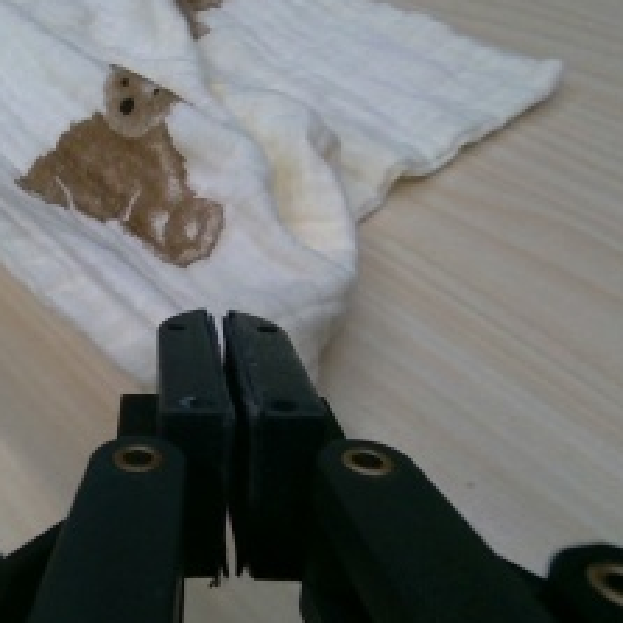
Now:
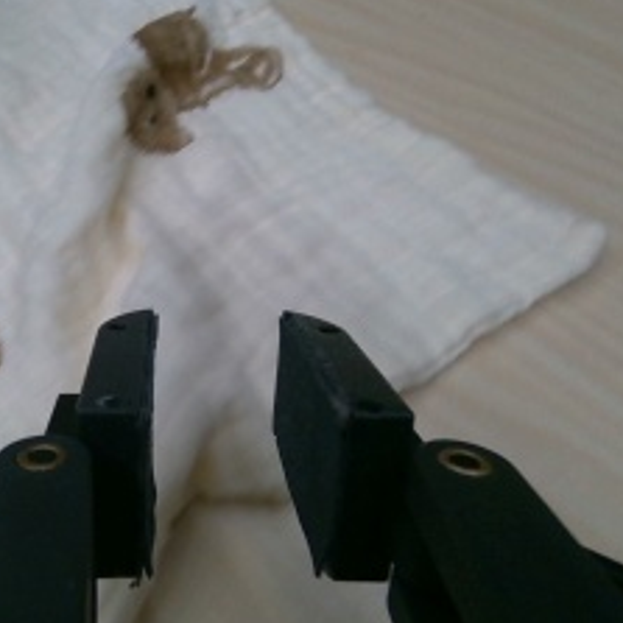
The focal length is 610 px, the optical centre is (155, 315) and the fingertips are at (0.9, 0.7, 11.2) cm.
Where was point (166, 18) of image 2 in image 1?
out of view
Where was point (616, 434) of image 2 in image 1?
[581, 207]
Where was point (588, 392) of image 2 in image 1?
[556, 181]
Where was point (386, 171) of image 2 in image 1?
[377, 41]
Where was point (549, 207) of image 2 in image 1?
[515, 55]
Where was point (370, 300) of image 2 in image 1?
[371, 129]
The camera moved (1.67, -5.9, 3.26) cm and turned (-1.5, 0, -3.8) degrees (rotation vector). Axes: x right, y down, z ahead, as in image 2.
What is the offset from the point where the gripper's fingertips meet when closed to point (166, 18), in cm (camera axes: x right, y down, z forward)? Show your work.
In image 1: out of view, so can't triangulate
Depth: about 24.1 cm
Right of the camera = (x - centre x) * depth / focal length = (166 - 155) * 24.1 / 610 = 0.4 cm
Down from the camera = (y - centre y) * depth / focal length = (18 - 315) * 24.1 / 610 = -11.7 cm
From the fingertips = (right, down, depth) - fingertips = (0.4, -11.7, 24.1) - (0.9, 0.7, 11.2) = (-0.5, -12.4, 12.9) cm
Would closing now pinch that exact spot? no
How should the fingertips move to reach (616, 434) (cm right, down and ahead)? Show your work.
In image 1: (581, 207)
Lens distortion: small
Without the rotation = (581, 207) rotated by (1.5, 0, 3.8) degrees = (590, 219)
Disparity in y = 219 - 434 = -215 px
Pixels from centre = 219 - 315 = -96 px
Depth = (focal length * move down - pixels from centre * move ahead) / disparity = (610 * (-5.9) - (-96) * 3.26) / (-215) = (-3599 - (-312.96)) / (-215) = -3286.04 / (-215) = 15.3 cm
Right of the camera = (x - centre x) * depth / focal length = (616 - 155) * 15.3 / 610 = 11.6 cm
Down from the camera = (y - centre y) * depth / focal length = (434 - 315) * 15.3 / 610 = 3.0 cm
From the fingertips = (right, down, depth) - fingertips = (11.6, 3.0, 15.3) - (0.9, 0.7, 11.2) = (10.7, 2.3, 4.1) cm
Would closing now pinch that exact spot? no
